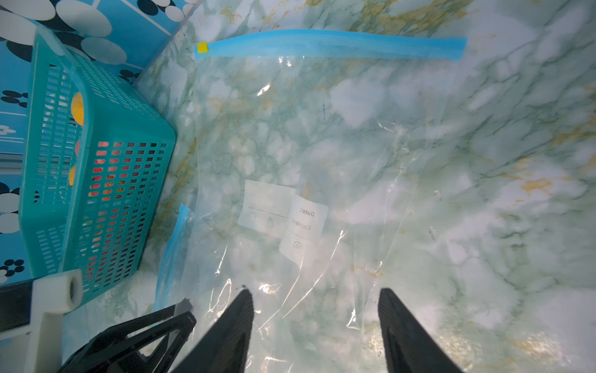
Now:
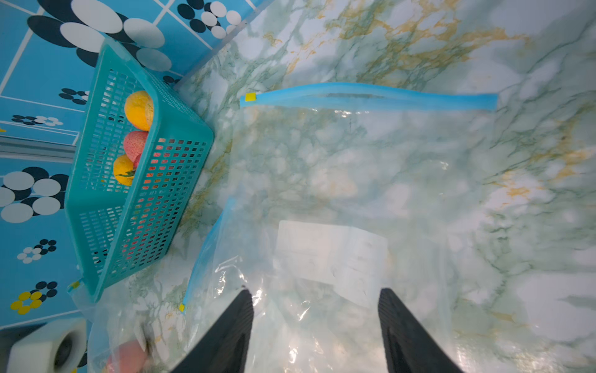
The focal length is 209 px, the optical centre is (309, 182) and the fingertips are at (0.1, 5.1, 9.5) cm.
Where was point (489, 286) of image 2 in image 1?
[502, 306]
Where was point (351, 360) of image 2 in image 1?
out of view
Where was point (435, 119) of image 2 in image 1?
[426, 97]
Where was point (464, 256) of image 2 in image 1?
[468, 269]
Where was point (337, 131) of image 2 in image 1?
[310, 121]
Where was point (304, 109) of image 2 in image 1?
[271, 97]
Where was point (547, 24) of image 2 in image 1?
out of view
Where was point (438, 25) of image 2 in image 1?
out of view
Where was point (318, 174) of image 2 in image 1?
[290, 173]
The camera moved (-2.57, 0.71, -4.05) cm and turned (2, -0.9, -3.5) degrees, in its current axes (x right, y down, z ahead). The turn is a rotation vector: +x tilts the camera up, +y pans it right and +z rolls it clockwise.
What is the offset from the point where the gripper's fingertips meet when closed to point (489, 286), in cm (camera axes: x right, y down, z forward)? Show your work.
In image 1: (502, 306)
Lens distortion: small
Without the rotation = (502, 306) rotated by (-2, 0.9, 3.5) degrees = (504, 330)
Parallax in y = 330 - 286 = 44 px
Pixels from centre = 330 - 182 = 148 px
Depth = (focal length · move down - pixels from centre · move ahead) / parallax = (209 · 0.71 - 148 · (-4.05)) / 44 = (148.39 - (-599.4)) / 44 = 747.79 / 44 = 17.0 cm
Right of the camera ≈ 14.7 cm
Down from the camera ≈ 7.9 cm
From the fingertips = (right, down, depth) - fingertips = (14.7, 7.9, 17.0) - (0.1, 5.1, 9.5) = (14.6, 2.8, 7.5) cm
Between the fingers? no
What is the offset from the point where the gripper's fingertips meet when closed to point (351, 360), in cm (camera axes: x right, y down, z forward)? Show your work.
In image 1: out of view, so can't triangulate
Estimated depth ≈ 21.8 cm
Right of the camera ≈ 4.3 cm
Down from the camera ≈ 17.4 cm
From the fingertips = (right, down, depth) - fingertips = (4.3, 17.4, 21.8) - (0.1, 5.1, 9.5) = (4.2, 12.3, 12.3) cm
Between the fingers? no
